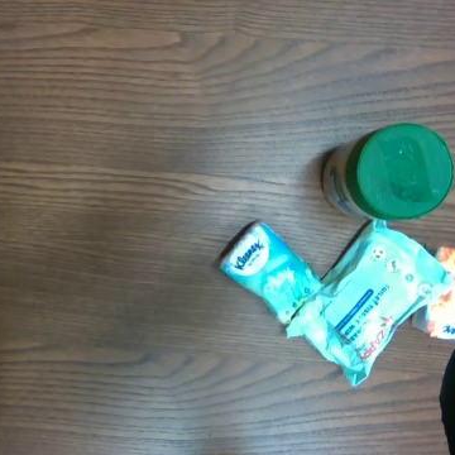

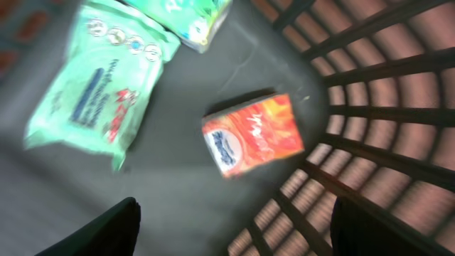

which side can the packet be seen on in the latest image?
left
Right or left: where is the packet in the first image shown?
right
